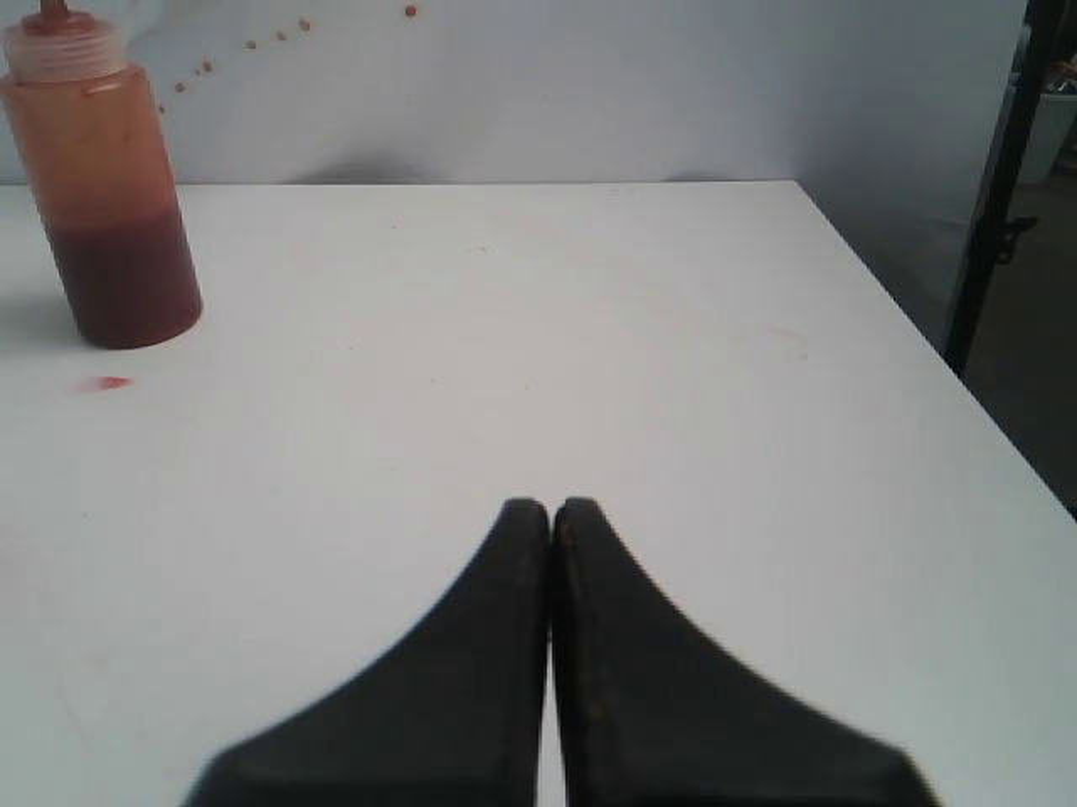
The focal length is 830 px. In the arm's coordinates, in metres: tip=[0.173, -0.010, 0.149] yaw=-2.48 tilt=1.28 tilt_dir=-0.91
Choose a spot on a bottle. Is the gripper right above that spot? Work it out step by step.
Bottle: pixel (106, 192)
Going straight down, the gripper lands: below the image
Gap right in the image ~ -0.203 m
Gap up in the image ~ 0.295 m
Image right, in the arm's axes = (cos(yaw), sin(yaw)) = (cos(-2.48), sin(-2.48)) = (-0.789, -0.614)
Image up, in the arm's axes = (-sin(yaw), cos(yaw)) = (0.614, -0.789)
Move = gap right * image right + gap up * image up = -0.203 * (-0.789, -0.614) + 0.295 * (0.614, -0.789) = (0.341, -0.108) m
Goal = tip + move = (0.173, -0.010) + (0.341, -0.108) = (0.514, -0.118) m
Distance to move = sqrt(0.341**2 + (-0.108)**2) = 0.358 m
Lined up (within 0.02 m)? 0.358 >= 0.02, so no
